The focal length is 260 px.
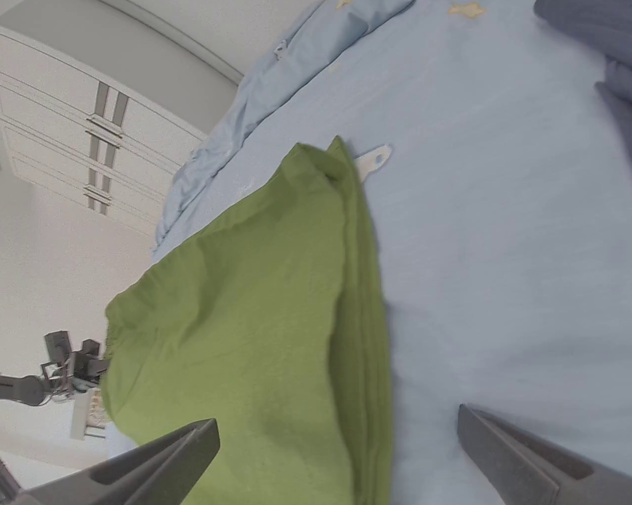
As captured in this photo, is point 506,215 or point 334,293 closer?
point 506,215

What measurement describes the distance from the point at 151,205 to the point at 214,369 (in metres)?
2.14

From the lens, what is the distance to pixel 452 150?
120mm

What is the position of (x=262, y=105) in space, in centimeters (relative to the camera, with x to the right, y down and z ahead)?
(-10.8, -29.5, 48.8)

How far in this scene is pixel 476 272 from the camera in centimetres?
8.5

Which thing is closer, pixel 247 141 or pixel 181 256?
pixel 181 256

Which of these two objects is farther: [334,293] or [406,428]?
[334,293]

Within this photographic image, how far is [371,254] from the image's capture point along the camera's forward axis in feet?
0.41

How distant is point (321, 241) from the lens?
0.485 feet

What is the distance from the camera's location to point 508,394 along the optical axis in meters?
0.06

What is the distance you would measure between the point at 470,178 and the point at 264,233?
140 mm

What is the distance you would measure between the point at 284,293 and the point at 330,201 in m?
0.06

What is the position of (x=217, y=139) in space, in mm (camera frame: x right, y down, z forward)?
(-247, -289, 620)

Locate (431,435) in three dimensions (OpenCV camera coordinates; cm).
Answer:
(3.9, 6.0, 6.8)

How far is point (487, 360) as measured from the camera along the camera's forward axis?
0.223 ft

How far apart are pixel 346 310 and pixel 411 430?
0.06 m

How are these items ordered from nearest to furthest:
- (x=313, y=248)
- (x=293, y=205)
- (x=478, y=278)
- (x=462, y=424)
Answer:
(x=462, y=424) < (x=478, y=278) < (x=313, y=248) < (x=293, y=205)

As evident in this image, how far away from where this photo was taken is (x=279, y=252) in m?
0.17

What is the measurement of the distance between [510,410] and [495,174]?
0.09 m

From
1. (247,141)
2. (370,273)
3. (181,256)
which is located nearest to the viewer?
(370,273)

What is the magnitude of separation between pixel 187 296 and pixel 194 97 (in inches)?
56.72

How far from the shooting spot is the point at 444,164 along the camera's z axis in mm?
120

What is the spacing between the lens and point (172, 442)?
6.2cm
